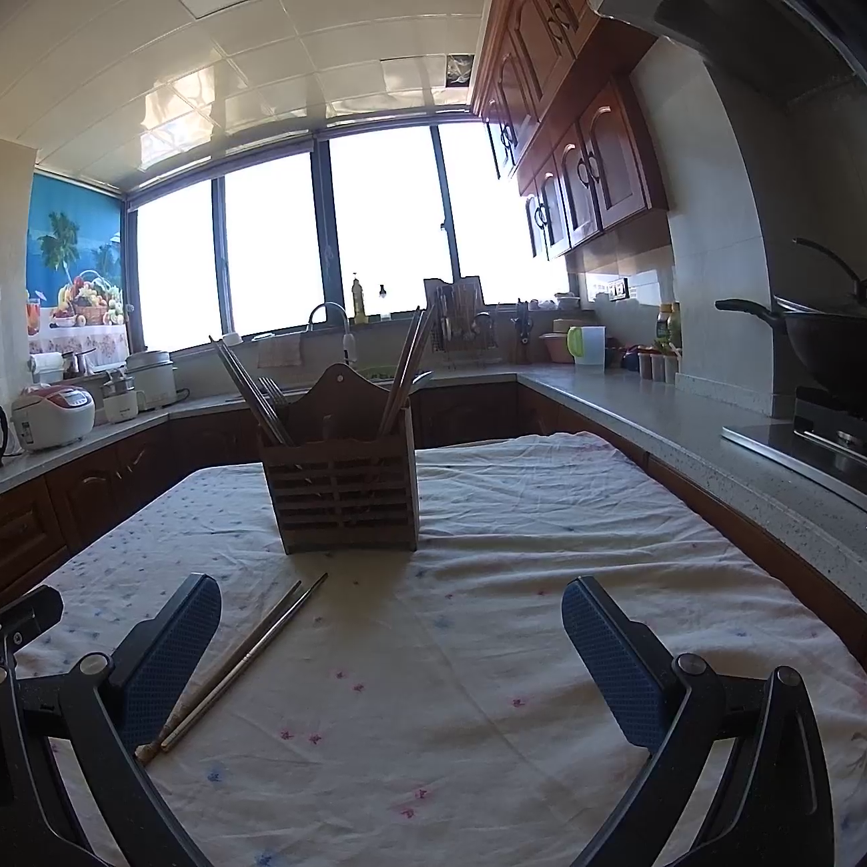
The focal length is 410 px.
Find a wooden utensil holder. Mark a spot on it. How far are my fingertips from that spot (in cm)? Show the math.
Where the fingertips would meet: at (392, 571), depth ≈ 12.9 cm
Wooden utensil holder: at (337, 492), depth ≈ 39.2 cm
Forward = object depth - fingertip depth = 39.2 - 12.9 = 26.3 cm
Right of the fingertips ≈ -5.0 cm
Down from the fingertips ≈ -0.4 cm
Straight-line distance = √(forward² + right² + down²) = √(26.3² + (-5.0)² + (-0.4)²) = 26.8 cm
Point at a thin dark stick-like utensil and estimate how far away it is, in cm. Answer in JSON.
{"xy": [207, 702], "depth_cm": 21.1}
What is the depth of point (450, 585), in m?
0.331
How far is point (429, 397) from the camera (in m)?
1.457
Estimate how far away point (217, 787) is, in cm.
14.9
